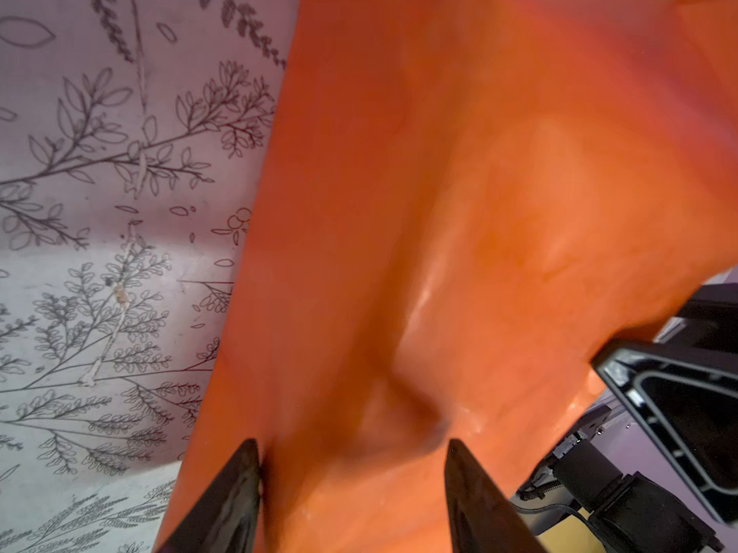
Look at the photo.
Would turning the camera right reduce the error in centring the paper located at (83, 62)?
No
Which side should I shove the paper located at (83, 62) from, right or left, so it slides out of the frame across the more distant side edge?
Left
